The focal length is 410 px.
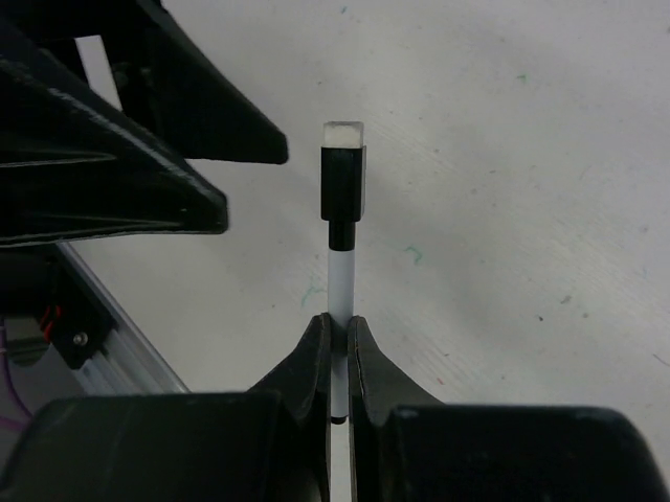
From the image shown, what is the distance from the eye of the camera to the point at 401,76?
0.323 m

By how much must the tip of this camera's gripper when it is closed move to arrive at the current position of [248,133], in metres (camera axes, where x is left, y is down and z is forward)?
(0.040, -0.072, 0.028)

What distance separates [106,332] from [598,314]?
42.8 cm

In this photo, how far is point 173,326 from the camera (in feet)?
1.273

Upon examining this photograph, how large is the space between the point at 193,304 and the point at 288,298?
0.100m

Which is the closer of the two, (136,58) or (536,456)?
(536,456)

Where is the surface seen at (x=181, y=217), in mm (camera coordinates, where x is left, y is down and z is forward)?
(49, -12, 123)

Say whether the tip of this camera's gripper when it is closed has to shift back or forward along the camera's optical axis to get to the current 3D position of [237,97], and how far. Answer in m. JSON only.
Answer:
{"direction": "forward", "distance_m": 0.022}

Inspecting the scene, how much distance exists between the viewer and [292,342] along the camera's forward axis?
13.52 inches

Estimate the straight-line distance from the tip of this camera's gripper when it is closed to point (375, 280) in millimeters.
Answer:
174

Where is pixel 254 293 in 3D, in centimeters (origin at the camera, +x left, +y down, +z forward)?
(7.7, 3.1, 35.9)

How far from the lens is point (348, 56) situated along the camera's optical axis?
0.340 metres

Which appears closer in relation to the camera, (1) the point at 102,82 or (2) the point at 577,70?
(2) the point at 577,70

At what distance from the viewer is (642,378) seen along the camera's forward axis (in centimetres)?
25.7

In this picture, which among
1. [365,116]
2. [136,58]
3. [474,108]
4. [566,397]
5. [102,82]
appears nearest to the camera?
[136,58]

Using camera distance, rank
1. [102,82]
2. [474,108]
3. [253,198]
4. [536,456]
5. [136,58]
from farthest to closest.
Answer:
[102,82], [253,198], [474,108], [136,58], [536,456]

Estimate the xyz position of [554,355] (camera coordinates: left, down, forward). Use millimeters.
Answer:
(-142, 65, 275)

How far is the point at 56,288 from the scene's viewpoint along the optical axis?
1.391ft

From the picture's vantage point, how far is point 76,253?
0.441 meters

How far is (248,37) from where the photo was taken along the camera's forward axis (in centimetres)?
37.7

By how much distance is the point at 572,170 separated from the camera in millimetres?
277

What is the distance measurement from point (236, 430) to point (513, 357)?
28.6 cm

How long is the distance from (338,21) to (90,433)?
1.243 ft

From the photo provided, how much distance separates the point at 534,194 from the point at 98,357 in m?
0.429

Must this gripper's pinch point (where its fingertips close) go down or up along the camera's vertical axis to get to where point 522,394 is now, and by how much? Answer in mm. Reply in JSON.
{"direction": "down", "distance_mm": 76}

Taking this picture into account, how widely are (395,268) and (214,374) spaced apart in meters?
0.191

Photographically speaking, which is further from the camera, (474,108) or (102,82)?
(102,82)
